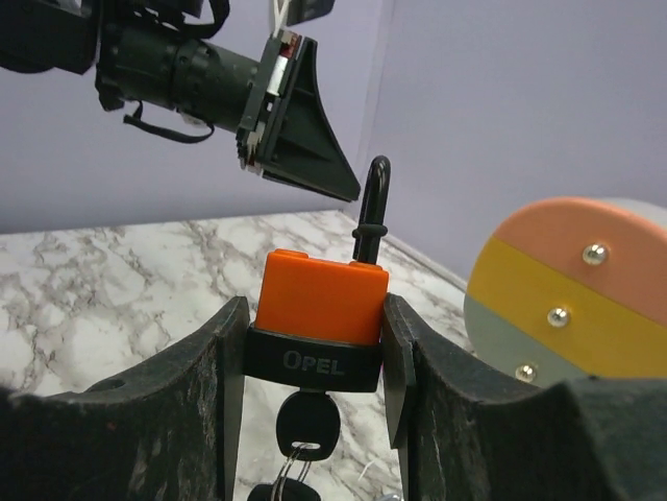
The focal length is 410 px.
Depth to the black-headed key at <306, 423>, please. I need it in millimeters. 140 millimeters
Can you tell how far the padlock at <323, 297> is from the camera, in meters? 0.133 meters
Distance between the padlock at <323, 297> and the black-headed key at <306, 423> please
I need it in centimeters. 4.5 centimeters
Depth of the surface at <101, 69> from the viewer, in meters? 0.279 meters
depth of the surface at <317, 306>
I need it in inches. 5.2 inches
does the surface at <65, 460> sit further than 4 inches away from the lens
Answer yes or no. no
